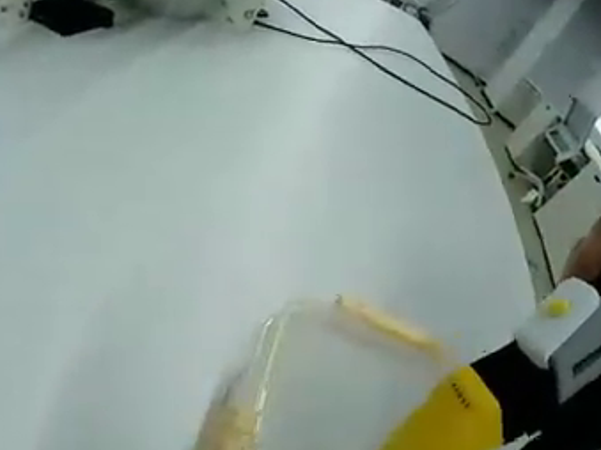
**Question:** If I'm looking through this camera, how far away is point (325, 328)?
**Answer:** Approximately 23.3 cm

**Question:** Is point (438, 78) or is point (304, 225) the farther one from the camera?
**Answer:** Point (438, 78)

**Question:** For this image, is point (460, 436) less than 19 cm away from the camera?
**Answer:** Yep

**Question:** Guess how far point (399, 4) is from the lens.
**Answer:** Approximately 309.8 cm

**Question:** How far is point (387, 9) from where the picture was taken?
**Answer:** Approximately 121.9 cm

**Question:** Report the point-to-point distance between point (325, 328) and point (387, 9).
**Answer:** Approximately 136.6 cm

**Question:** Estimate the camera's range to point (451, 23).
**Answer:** Approximately 423.6 cm

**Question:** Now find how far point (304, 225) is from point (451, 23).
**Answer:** Approximately 524.3 cm

